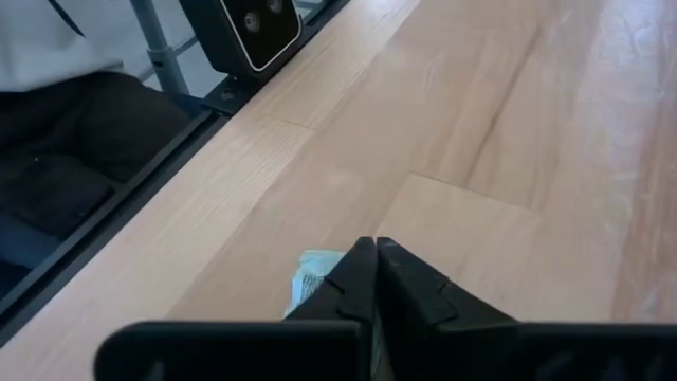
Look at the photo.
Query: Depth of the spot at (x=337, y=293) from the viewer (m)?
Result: 0.068 m from the camera.
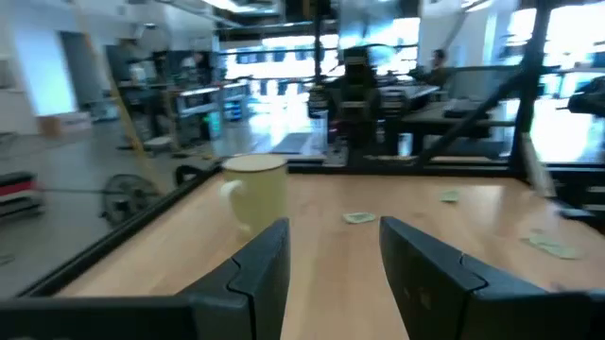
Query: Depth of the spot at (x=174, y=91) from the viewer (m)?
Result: 4.199 m from the camera.
